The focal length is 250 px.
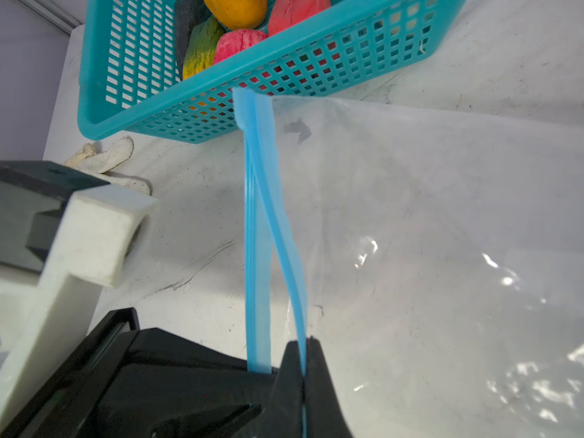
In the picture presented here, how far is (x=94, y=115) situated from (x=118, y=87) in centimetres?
4.4

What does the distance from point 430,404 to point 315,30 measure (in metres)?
0.244

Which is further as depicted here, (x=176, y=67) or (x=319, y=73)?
(x=176, y=67)

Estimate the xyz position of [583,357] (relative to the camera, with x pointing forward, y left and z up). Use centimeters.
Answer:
(14.8, -18.0, -8.0)

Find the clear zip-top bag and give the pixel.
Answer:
(467, 227)

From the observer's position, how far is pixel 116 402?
95mm

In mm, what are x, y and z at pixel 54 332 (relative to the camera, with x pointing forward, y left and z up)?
(91, 84, -37)

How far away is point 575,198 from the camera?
6.23 inches

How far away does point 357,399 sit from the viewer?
0.644 feet

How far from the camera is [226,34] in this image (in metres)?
0.225

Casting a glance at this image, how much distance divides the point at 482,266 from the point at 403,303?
0.201 ft

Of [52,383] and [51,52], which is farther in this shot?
[51,52]

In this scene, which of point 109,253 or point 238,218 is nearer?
point 109,253

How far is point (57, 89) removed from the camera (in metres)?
0.524

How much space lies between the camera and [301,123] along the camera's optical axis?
0.254 metres

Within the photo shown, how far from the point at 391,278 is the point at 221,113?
20.8 cm

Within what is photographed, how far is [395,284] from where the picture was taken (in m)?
0.196

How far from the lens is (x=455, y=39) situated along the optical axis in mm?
203
